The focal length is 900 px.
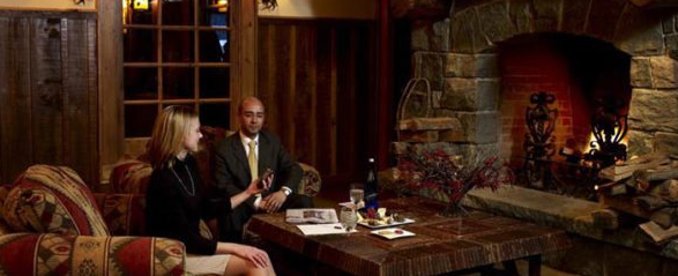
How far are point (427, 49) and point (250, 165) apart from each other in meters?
1.71

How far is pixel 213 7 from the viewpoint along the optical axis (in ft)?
21.9

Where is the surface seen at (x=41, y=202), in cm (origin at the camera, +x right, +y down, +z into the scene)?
(-104, 23, 316)

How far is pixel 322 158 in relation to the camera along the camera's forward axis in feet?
24.4

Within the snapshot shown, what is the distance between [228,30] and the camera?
6771 mm

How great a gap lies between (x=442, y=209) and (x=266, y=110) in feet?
9.80

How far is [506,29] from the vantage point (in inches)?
215

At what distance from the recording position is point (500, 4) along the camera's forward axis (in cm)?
546

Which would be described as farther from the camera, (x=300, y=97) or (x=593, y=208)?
(x=300, y=97)

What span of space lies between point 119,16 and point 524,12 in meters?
2.78

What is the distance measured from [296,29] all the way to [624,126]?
2.80 m

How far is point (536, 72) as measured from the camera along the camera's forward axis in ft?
19.5

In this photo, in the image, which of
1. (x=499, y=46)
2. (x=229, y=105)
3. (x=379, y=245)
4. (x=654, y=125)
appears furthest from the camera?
(x=229, y=105)

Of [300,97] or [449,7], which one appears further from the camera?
[300,97]

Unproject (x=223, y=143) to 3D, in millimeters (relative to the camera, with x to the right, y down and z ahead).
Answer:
(-630, 31, 4897)

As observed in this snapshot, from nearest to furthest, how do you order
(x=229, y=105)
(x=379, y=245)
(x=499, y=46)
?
(x=379, y=245) → (x=499, y=46) → (x=229, y=105)

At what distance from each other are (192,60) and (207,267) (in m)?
3.40

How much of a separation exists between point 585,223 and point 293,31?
322 centimetres

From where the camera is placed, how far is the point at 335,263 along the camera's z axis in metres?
3.59

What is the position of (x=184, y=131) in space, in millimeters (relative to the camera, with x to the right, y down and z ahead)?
(-608, -27, 3527)

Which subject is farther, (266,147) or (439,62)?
(439,62)

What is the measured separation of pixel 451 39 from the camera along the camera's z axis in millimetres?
5845

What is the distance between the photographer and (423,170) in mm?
4245
